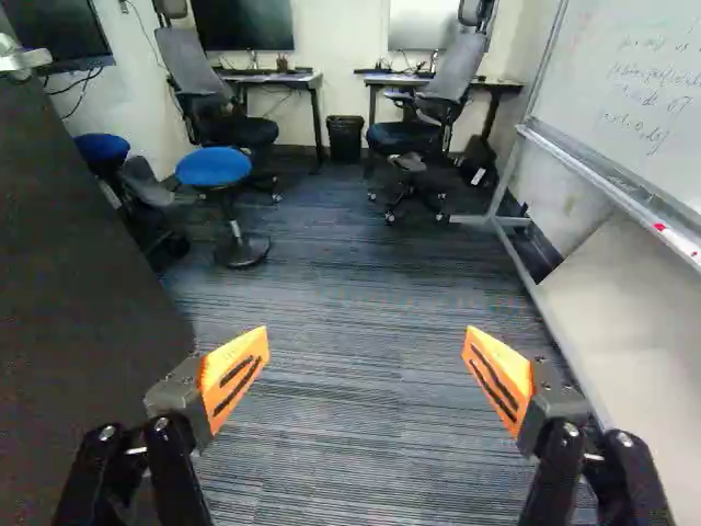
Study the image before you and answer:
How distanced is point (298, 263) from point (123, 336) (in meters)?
0.90

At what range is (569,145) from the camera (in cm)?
105.1

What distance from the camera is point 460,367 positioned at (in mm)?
1063

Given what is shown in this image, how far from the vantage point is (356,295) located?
1.35m

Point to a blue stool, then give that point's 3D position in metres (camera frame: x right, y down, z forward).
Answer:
[215,169], at (-0.652, -0.466, 1.165)

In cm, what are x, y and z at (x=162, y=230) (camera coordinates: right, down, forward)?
(-115.2, -24.7, 150.9)

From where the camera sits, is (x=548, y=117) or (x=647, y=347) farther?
(x=548, y=117)

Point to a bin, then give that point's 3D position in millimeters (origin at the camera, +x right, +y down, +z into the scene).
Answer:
(345, 137), at (-148, -1341, 2577)

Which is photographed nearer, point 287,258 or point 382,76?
point 287,258

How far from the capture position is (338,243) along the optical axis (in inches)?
65.92

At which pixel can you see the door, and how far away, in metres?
[77,263], 0.582 metres

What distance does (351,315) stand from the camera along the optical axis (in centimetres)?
125.6

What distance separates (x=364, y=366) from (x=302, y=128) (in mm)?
2668

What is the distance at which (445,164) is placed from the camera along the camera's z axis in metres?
2.74

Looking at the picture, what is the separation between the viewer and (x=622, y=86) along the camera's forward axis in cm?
80.1

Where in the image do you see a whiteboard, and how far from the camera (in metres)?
(646, 98), 0.719 metres

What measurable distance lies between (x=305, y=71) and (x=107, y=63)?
154.3 centimetres

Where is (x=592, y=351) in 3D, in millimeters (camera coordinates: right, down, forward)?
(879, 297, 977)

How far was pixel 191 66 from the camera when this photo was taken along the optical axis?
5.409 feet

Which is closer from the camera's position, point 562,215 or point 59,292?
point 59,292

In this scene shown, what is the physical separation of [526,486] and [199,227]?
2.12 meters
